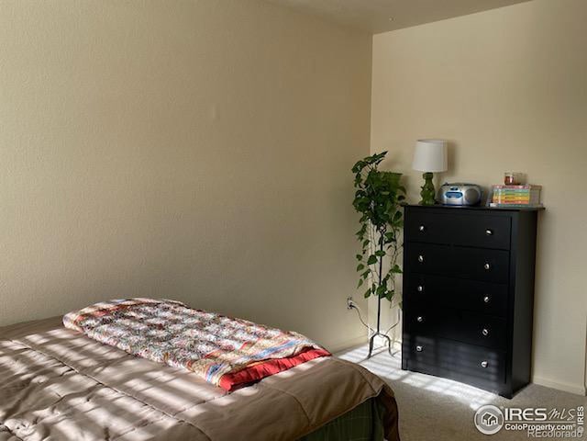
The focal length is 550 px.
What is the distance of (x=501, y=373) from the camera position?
10.6 ft

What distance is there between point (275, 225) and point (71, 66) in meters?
1.54

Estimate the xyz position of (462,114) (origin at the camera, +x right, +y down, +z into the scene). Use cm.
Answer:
(113, -71, 372)

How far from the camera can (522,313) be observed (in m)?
3.30

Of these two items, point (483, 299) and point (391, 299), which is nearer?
point (483, 299)

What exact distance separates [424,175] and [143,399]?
104 inches

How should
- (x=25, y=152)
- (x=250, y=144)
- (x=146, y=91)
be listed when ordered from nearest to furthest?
(x=25, y=152), (x=146, y=91), (x=250, y=144)

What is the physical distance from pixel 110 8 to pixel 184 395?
1.93 m

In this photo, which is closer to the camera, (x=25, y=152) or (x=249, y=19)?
(x=25, y=152)

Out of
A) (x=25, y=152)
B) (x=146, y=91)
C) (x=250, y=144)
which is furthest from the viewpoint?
(x=250, y=144)

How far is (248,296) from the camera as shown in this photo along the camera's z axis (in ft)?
11.2

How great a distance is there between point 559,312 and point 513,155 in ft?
3.29

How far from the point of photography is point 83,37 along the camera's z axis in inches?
102

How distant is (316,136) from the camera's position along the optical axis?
3.79 meters

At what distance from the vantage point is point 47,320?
7.82ft

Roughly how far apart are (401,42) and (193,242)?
2127 millimetres

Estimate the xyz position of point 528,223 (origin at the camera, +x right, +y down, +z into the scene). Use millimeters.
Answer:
(1387, 19, 3271)

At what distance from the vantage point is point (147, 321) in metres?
2.27

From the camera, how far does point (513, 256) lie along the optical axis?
125 inches

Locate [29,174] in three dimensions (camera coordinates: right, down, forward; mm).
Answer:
(-1152, -202, 2424)

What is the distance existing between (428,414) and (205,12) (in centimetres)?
251

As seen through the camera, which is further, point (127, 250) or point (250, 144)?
point (250, 144)

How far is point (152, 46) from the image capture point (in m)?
2.85
